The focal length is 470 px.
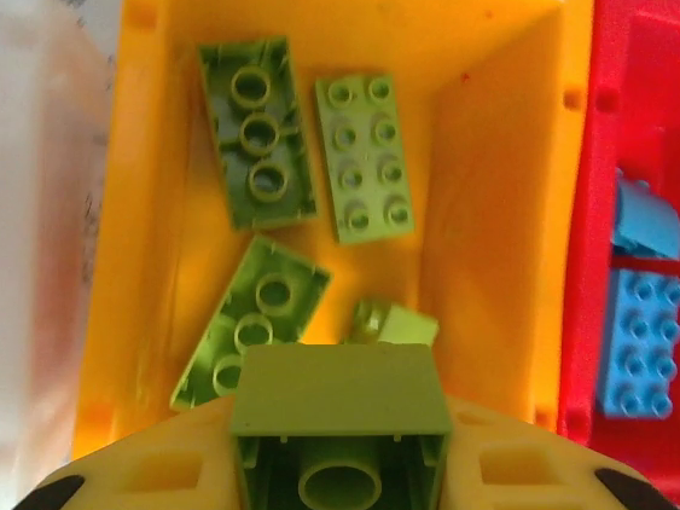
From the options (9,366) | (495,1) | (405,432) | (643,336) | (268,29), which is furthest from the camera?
(643,336)

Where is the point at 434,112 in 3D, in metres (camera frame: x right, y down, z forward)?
(0.039, -0.059, 0.195)

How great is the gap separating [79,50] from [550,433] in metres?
0.125

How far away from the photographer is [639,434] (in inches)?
8.07

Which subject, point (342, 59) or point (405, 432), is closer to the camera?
point (405, 432)

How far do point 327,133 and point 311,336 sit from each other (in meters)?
0.080

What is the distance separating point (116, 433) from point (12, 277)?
40 millimetres

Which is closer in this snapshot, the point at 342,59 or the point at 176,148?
the point at 176,148

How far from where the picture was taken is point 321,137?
0.179 meters

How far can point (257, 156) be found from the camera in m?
0.160

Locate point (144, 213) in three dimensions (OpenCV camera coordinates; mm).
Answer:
(-43, -9, 102)

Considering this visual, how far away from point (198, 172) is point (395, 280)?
89 millimetres

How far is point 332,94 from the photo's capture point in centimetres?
17.6

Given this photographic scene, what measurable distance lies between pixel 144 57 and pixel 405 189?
0.357 feet

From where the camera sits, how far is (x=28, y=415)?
0.098 meters

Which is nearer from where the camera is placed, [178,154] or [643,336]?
[178,154]

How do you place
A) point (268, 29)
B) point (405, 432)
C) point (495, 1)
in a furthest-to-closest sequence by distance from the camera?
point (268, 29)
point (495, 1)
point (405, 432)

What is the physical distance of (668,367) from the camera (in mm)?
208

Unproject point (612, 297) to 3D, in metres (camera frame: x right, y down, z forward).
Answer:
(0.118, 0.019, 0.206)

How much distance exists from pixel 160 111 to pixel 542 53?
104 mm

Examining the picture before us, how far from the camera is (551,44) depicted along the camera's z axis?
12.9 cm

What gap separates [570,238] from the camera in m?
0.131

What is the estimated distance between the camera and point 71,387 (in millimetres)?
111
